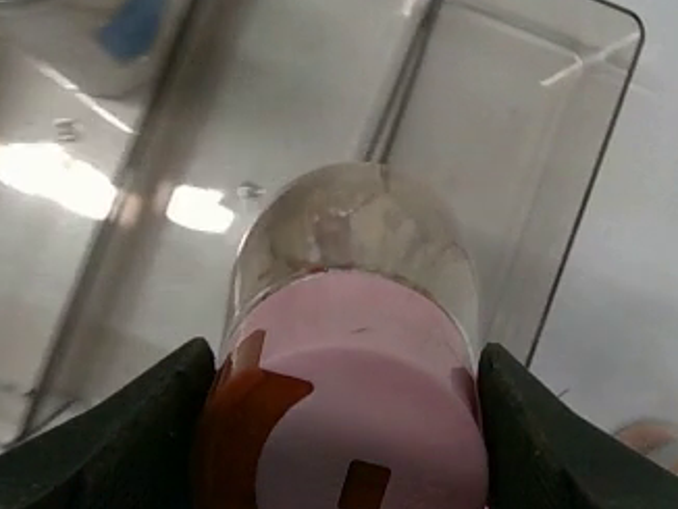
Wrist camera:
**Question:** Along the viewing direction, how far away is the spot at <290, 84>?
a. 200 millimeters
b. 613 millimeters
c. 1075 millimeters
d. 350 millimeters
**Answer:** d.

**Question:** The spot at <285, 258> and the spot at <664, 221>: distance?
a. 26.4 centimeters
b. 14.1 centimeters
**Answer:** a.

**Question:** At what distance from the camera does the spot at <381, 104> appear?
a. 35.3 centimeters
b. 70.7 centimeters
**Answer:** a.

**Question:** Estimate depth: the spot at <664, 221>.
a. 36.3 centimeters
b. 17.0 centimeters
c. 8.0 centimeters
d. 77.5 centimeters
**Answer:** a.

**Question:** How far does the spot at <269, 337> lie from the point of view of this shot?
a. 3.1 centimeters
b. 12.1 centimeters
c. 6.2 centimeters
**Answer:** b.

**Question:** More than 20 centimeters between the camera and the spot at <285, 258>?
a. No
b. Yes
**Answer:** a.

